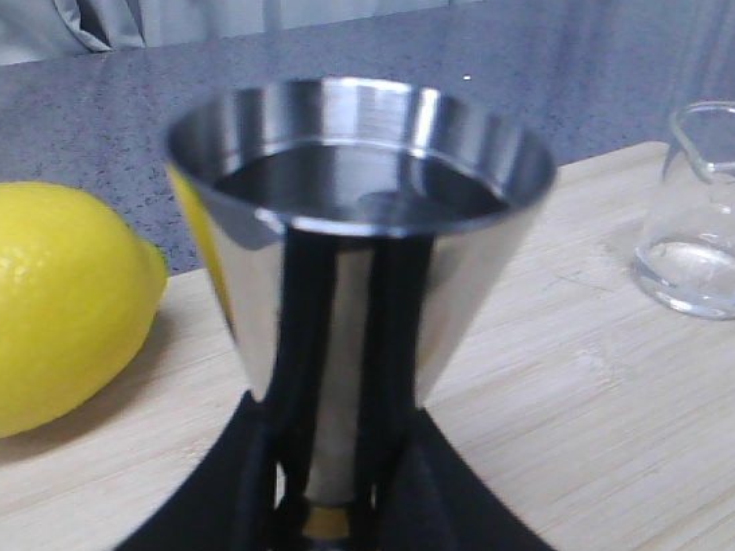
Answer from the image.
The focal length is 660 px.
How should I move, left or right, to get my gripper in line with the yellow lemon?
I'm going with left.
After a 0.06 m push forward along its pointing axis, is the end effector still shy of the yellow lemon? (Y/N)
N
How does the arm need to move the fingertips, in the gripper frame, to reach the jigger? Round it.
Looks like 0.00 m to the right, 0.05 m up and 0.04 m back.
